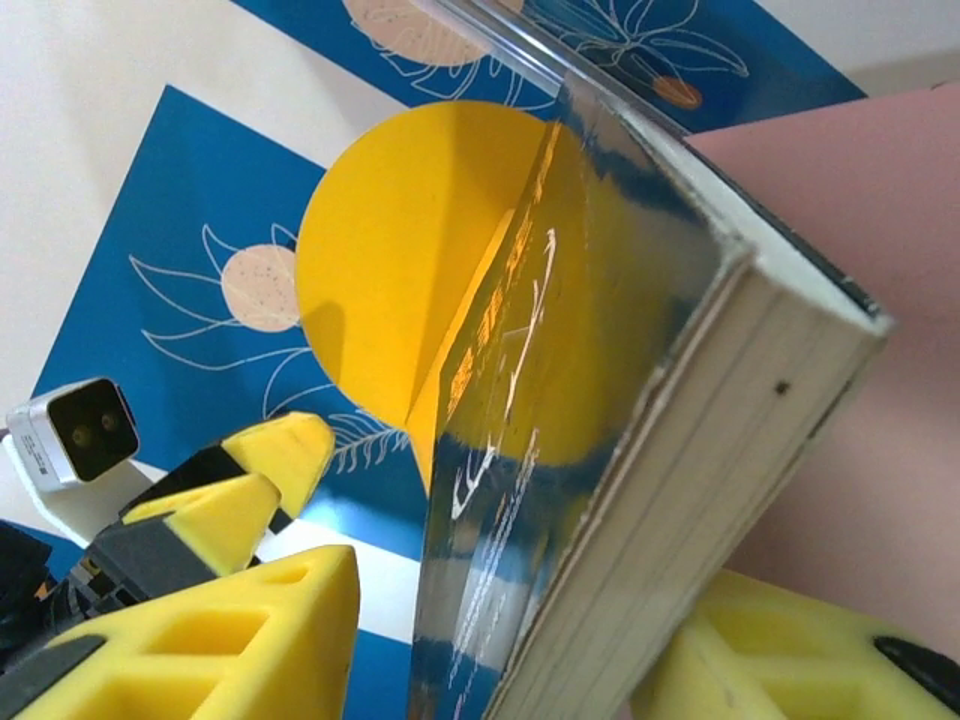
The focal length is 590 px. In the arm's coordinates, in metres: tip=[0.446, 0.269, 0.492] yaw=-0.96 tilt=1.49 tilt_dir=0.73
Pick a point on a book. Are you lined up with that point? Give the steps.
Book: pixel (654, 351)
Where the gripper would land, going straight down: (485, 570)
Gap right in the image ≈ 0.050 m
Gap up in the image ≈ -0.012 m (measured parallel to the ground, though from here the point appears above the landing spot)
Image right, in the arm's axes = (cos(yaw), sin(yaw)) = (cos(-0.96), sin(-0.96)) = (0.574, -0.819)
Image up, in the arm's axes = (-sin(yaw), cos(yaw)) = (0.819, 0.574)
Move = gap right * image right + gap up * image up = 0.050 * (0.574, -0.819) + (-0.012) * (0.819, 0.574) = (0.019, -0.048) m
Goal = tip + move = (0.446, 0.269) + (0.019, -0.048) = (0.465, 0.221) m
Length of the move = sqrt(0.019^2 + (-0.048)^2) = 0.052 m
Lined up (within 0.02 m)? 0.052 >= 0.02, so no
